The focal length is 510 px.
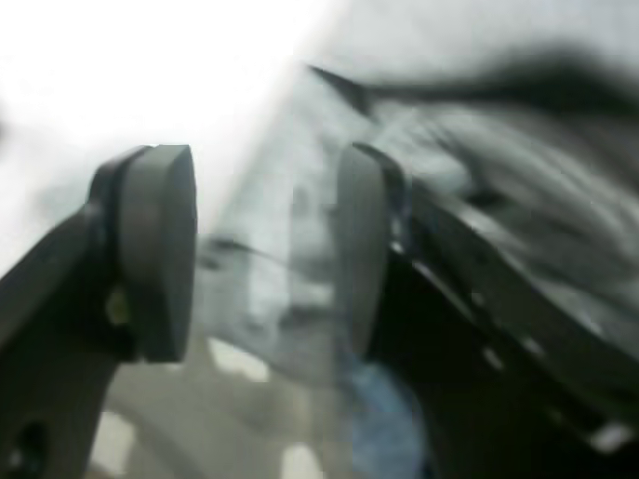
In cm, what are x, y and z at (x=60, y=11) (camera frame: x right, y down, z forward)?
(-10.8, -9.5, 20.2)

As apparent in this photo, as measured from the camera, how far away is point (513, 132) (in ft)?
0.563

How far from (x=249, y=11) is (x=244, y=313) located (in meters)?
0.116

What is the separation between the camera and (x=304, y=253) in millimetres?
184

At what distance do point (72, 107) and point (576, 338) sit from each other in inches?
8.12

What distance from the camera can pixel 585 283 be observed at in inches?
6.94

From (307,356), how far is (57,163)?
0.131m

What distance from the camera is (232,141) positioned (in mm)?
198

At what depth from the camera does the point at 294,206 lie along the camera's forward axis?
188mm

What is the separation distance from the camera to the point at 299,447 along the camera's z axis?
0.655 ft

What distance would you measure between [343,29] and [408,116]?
0.044 meters

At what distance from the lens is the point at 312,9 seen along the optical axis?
0.190 meters

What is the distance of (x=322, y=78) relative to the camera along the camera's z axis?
18.9cm

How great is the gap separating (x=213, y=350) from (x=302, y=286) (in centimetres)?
4.8

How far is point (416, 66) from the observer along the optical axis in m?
0.176

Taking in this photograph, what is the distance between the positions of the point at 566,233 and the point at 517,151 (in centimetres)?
3.2

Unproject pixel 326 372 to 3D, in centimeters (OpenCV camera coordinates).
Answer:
(0.2, 4.8, 18.8)

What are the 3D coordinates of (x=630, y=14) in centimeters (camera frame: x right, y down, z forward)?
(10.7, -7.8, 17.6)
